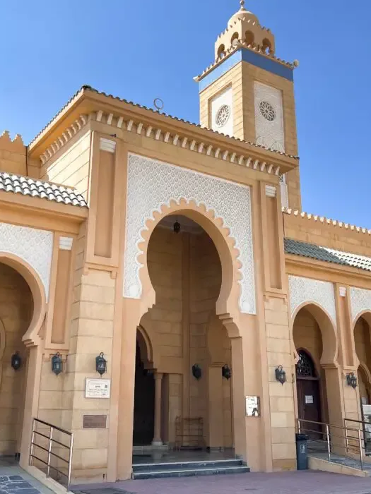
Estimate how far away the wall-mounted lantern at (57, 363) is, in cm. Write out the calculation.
Endpoints: (58, 352), (57, 375)
Actual span ≈ 39.6 cm
Span in the image = √((58 − 57)² + (375 − 352)²) = 23 px
Focal length ≈ 570 px
Distance = focal length × actual span / span in the image = 570 × 39.6 / 23 = 981.4 cm
